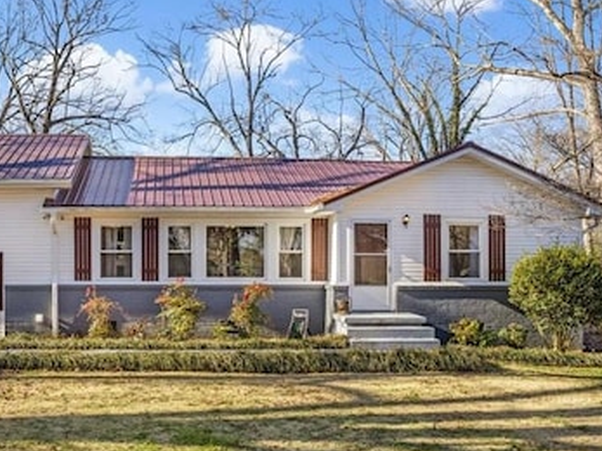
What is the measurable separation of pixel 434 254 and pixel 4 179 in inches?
386

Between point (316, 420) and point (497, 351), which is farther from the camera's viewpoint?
point (497, 351)

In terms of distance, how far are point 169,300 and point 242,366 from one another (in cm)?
306

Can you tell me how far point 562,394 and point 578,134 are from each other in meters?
14.7

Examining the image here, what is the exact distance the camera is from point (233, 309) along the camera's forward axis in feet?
47.8

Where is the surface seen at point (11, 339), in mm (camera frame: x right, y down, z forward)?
(-6031, 2361, 13053)

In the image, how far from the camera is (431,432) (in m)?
7.64

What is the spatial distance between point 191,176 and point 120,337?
16.7 feet

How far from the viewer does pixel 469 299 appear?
50.7 ft

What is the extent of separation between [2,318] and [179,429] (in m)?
8.87

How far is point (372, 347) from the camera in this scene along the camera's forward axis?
1356 centimetres

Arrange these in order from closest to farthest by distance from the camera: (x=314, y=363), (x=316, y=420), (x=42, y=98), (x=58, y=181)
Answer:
(x=316, y=420)
(x=314, y=363)
(x=58, y=181)
(x=42, y=98)

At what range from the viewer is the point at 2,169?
14.7 m

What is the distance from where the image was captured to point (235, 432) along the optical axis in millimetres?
7280

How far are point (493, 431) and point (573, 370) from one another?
556 cm

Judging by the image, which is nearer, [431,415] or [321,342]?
[431,415]

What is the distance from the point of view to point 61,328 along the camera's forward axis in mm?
14363

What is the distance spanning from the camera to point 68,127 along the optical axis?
28.0 meters

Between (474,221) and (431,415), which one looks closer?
(431,415)

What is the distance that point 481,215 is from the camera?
51.9 ft

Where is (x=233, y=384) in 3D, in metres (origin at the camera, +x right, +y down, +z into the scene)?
(-1.08, 2.54, 10.43)

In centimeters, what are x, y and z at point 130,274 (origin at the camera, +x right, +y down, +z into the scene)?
(-395, 115, 1505)

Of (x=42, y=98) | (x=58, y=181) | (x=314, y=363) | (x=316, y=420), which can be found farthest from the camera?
(x=42, y=98)
